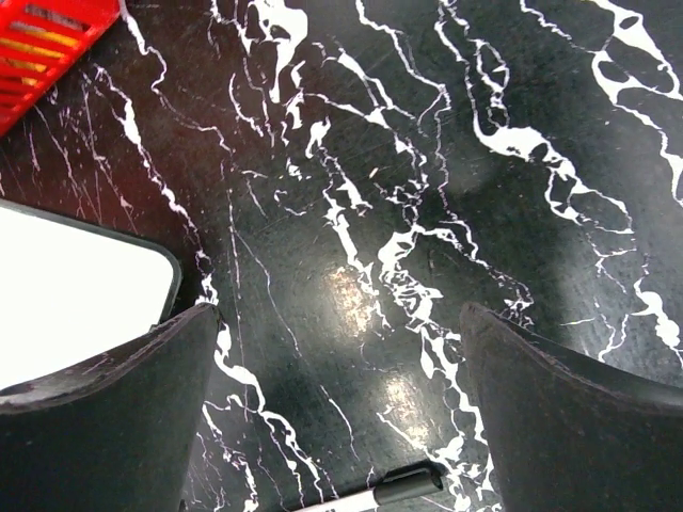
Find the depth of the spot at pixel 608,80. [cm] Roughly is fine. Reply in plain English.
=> Measured from the camera, the spot at pixel 608,80 is 18 cm away.
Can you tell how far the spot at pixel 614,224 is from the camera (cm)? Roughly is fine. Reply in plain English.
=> Relative to the camera, the spot at pixel 614,224 sits at a depth of 19 cm.
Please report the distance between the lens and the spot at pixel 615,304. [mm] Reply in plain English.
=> Relative to the camera, the spot at pixel 615,304 sits at a depth of 200 mm.
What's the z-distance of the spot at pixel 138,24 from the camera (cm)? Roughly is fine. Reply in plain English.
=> In camera coordinates, the spot at pixel 138,24 has a depth of 26 cm.
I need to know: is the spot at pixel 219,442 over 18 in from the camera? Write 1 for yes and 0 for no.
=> 0
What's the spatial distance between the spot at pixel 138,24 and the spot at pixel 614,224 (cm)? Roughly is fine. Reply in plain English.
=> The Euclidean distance from the spot at pixel 138,24 to the spot at pixel 614,224 measures 30 cm.
